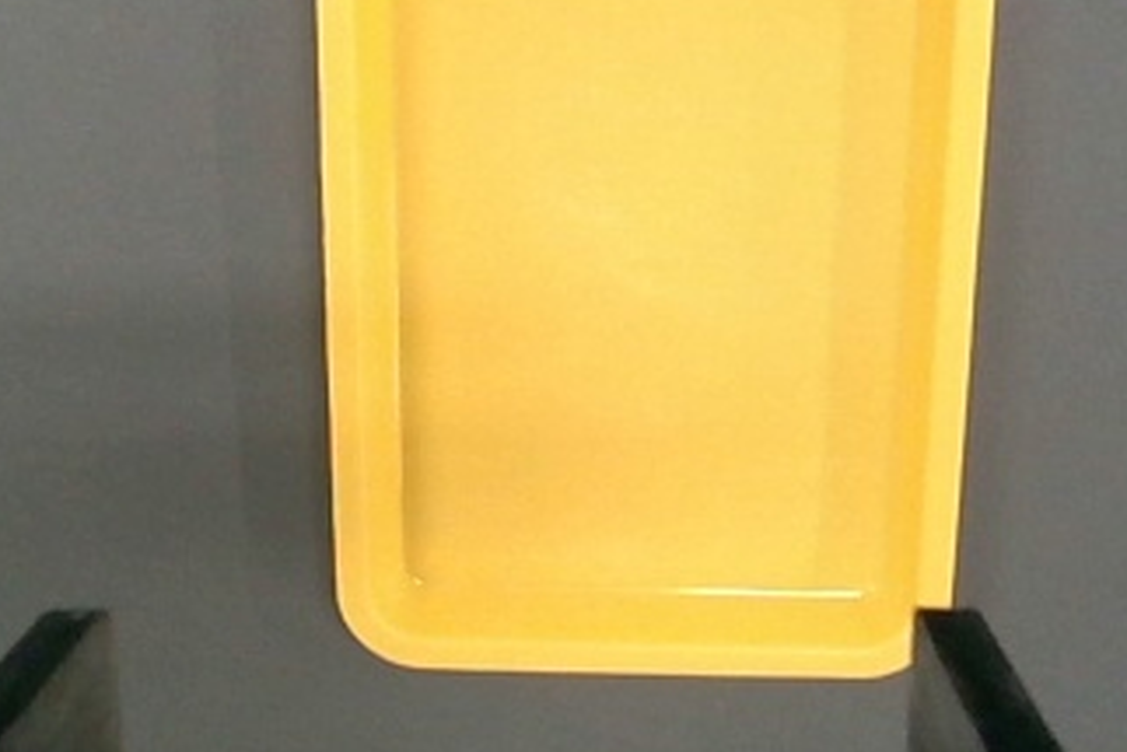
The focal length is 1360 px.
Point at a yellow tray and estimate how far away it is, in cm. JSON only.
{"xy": [656, 141], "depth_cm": 56.4}
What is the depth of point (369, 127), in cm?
55.1
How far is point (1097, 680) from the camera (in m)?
0.609
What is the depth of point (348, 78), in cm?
53.6
